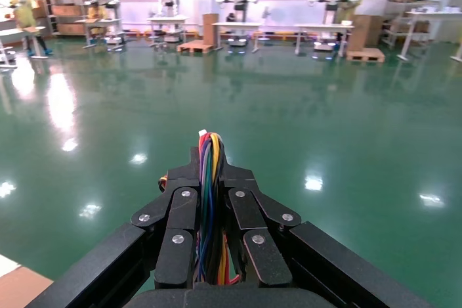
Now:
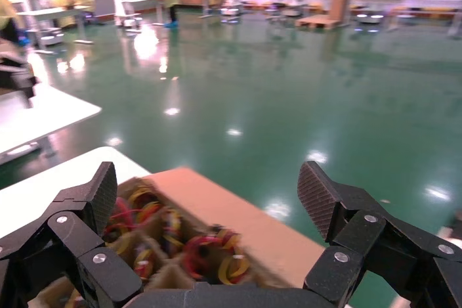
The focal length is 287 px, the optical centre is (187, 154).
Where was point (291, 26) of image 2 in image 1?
[173, 52]
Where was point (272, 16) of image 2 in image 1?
[155, 43]
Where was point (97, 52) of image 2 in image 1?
out of view
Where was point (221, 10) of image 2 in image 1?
[105, 39]
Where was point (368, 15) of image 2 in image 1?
[235, 39]
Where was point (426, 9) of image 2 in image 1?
[277, 33]
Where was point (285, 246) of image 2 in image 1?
out of view
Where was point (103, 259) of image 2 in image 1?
on the gripper
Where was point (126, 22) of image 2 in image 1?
out of view
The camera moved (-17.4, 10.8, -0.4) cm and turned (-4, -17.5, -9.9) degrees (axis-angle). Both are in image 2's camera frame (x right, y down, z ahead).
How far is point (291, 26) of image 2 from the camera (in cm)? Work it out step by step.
Same point in image 1: (173, 52)
Lens distortion: small
With the camera's turn undone = (173, 52) rotated by (4, 17.5, 9.9) degrees = (284, 31)
Disparity in x = 284 - 291 = -7 px, too small to triangulate
Depth by eye ~ 598.7 cm
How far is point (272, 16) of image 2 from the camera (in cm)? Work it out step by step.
Same point in image 1: (155, 43)
Lens distortion: small
With the camera's turn undone = (155, 43) rotated by (4, 17.5, 9.9) degrees = (266, 20)
Disparity in x = 266 - 272 = -6 px, too small to triangulate
Depth by eye ~ 671.7 cm
